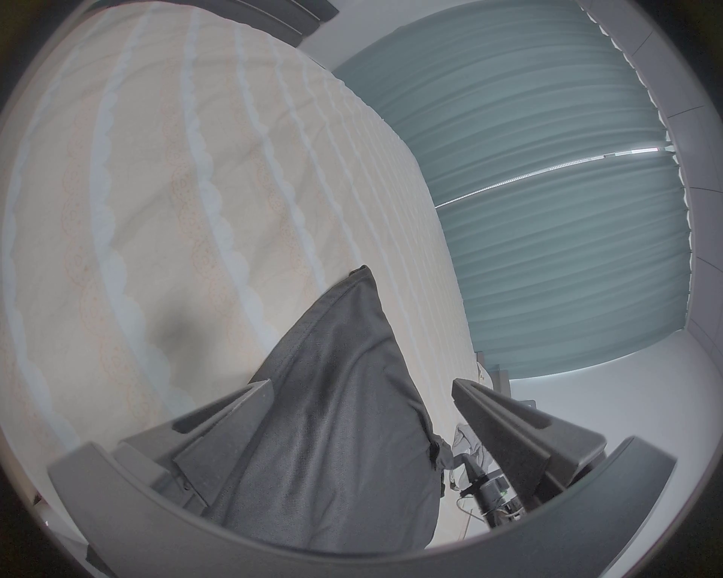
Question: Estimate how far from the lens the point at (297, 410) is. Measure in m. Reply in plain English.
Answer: Roughly 0.134 m from the viewpoint.

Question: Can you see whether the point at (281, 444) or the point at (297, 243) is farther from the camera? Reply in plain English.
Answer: The point at (297, 243) is the farther one.

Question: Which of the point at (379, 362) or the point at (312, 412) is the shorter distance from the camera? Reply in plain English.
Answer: The point at (312, 412) is closest.

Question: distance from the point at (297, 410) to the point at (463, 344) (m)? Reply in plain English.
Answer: Approximately 0.921 m.

